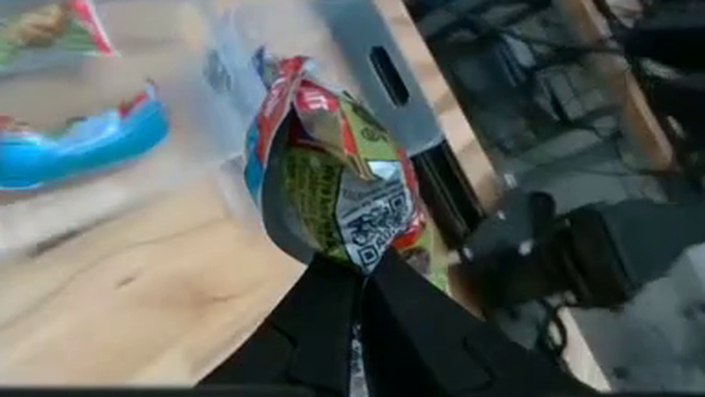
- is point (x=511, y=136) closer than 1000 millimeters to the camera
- Nope.
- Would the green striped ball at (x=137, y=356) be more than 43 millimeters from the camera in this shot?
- Green striped ball not found.
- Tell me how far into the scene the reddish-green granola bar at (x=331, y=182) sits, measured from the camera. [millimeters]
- 100 millimeters.
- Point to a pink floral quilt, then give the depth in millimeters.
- No pink floral quilt visible.
